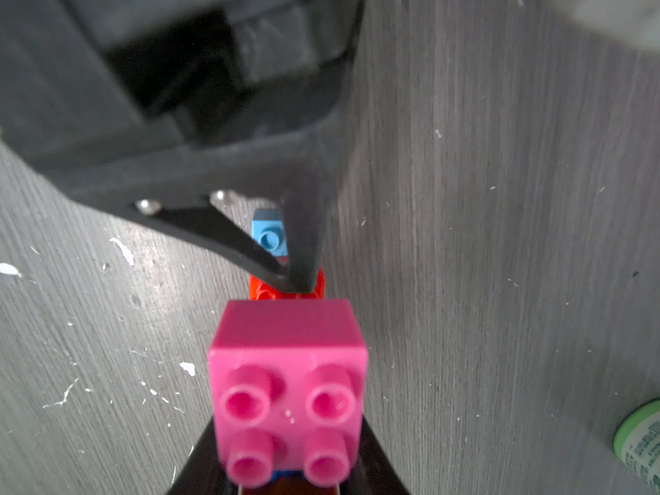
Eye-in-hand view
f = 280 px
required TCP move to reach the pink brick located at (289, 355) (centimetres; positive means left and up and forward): (+0.2, +4.4, -2.1)
